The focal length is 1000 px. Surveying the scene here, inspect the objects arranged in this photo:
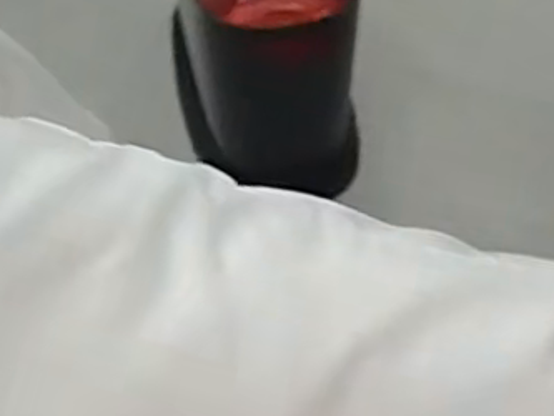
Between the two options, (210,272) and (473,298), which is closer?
(210,272)

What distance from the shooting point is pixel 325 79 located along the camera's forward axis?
86.1cm

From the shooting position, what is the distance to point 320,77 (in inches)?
33.80

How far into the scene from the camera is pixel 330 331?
18.5 centimetres

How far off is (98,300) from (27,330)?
1.3cm

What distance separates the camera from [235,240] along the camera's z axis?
0.188 m

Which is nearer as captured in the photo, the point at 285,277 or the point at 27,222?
the point at 27,222

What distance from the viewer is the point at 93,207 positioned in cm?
17.5

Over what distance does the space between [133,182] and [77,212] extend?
1.4 cm

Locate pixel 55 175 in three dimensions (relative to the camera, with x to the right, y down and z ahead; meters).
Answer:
(-0.038, -0.006, 0.173)

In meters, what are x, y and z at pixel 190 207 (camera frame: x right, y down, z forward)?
(-0.016, 0.000, 0.187)

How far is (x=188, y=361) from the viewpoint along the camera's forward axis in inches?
6.83

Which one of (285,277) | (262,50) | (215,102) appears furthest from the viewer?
(215,102)

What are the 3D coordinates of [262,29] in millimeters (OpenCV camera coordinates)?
(-12, -146, 816)

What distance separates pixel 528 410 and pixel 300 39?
0.654 m

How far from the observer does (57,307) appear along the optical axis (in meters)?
0.167

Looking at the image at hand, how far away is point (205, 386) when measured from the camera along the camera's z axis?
173 millimetres

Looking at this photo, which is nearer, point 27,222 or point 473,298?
point 27,222

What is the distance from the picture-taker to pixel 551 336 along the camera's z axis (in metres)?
0.210

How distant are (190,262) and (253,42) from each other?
66.4 centimetres

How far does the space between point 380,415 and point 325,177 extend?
2.661 feet

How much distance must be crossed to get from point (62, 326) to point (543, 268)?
117mm

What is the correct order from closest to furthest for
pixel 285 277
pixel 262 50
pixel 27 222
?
pixel 27 222 < pixel 285 277 < pixel 262 50
